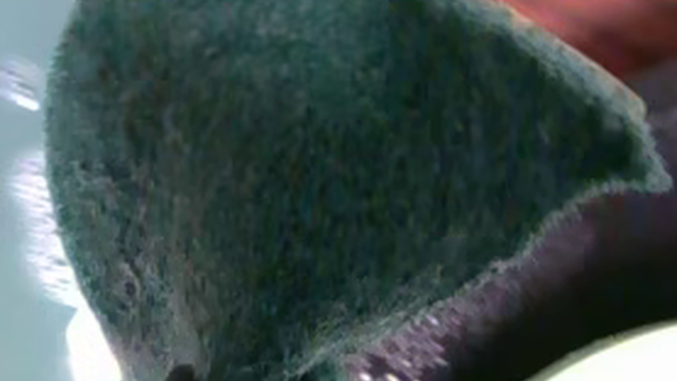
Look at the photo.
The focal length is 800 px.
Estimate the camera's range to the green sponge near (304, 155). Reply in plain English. The green sponge near (304, 155) sits about 0.08m away.
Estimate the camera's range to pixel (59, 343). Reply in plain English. Pixel (59, 343) sits about 0.22m away.
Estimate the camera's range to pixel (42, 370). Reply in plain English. Pixel (42, 370) sits about 0.22m away.
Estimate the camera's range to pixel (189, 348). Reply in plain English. Pixel (189, 348) sits about 0.09m away.
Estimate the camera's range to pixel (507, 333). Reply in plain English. Pixel (507, 333) sits about 0.23m away.
